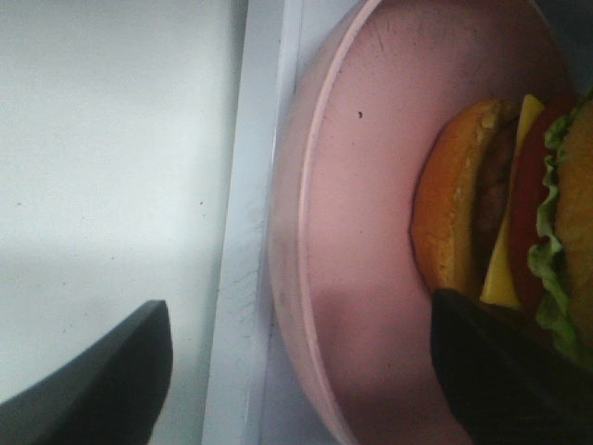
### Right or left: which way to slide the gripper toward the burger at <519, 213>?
right

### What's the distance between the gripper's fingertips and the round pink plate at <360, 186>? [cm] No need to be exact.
9 centimetres

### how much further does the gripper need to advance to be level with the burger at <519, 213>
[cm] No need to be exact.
7 centimetres

